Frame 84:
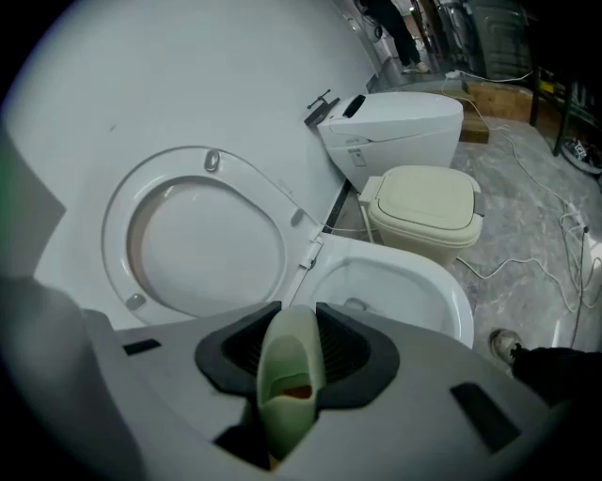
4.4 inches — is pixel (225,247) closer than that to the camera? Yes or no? no
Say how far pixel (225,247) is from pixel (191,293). approx 4.1 inches
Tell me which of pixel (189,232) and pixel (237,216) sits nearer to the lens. Going with pixel (189,232).
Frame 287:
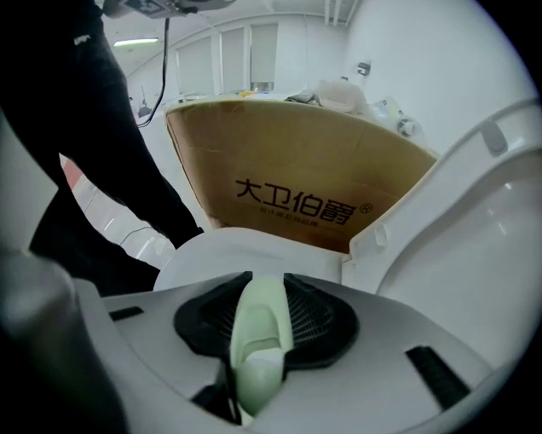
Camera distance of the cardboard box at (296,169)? That's 10.8 inches.
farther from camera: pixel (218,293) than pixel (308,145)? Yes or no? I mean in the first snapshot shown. no
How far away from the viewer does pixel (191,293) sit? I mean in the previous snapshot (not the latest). 8.1 inches or so.
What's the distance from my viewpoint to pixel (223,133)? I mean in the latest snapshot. 9.9 inches from the camera.
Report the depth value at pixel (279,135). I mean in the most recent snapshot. Depth: 8.9 inches.
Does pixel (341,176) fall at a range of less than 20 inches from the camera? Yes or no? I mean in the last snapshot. yes
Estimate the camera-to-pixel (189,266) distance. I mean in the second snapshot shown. 10.3 inches.
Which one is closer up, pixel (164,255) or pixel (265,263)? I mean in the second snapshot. Pixel (265,263), I think.
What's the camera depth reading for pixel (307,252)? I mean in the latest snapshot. I'd say 11.7 inches.
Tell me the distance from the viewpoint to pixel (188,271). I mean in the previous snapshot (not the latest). 8.0 inches, roughly.
